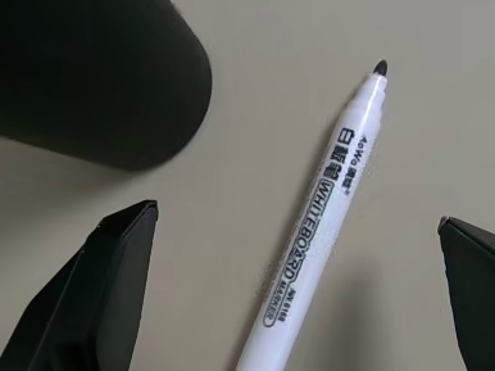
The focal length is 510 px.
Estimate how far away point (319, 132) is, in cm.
17.2
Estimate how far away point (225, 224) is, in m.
0.179
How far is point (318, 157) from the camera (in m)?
0.171
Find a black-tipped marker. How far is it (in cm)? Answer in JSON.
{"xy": [310, 240], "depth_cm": 15.8}
